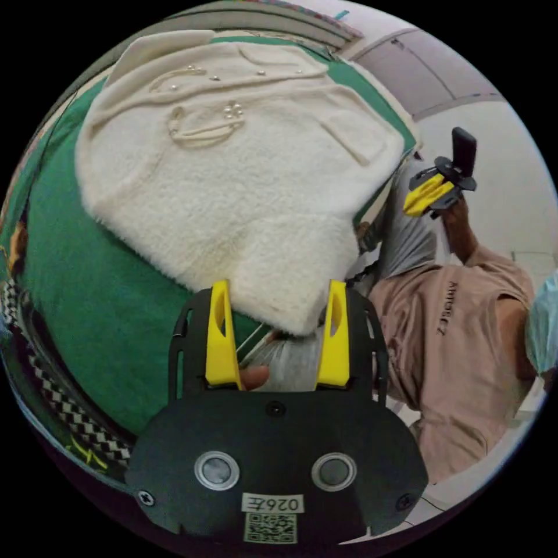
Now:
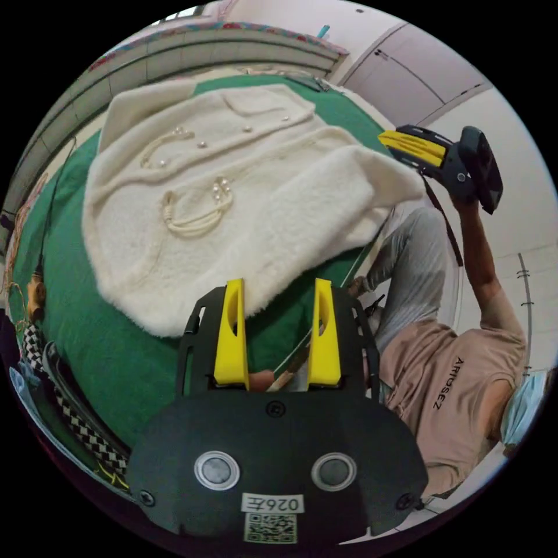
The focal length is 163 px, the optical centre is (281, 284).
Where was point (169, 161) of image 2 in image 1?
[180, 86]
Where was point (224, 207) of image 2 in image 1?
[235, 124]
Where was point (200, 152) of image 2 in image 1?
[213, 83]
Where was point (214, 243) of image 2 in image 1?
[222, 154]
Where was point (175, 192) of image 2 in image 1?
[185, 108]
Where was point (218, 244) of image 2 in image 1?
[226, 155]
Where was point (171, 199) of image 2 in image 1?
[179, 114]
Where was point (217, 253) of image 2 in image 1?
[225, 162]
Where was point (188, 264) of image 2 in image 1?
[190, 172]
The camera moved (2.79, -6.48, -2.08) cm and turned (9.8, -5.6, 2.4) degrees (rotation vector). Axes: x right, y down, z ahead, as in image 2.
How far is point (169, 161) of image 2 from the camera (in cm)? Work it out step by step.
Match in image 1: (180, 86)
Lens distortion: too large to triangulate
Depth: about 17.1 cm
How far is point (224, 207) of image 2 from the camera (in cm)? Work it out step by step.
Match in image 1: (235, 124)
Lens distortion: too large to triangulate
Depth: about 19.6 cm
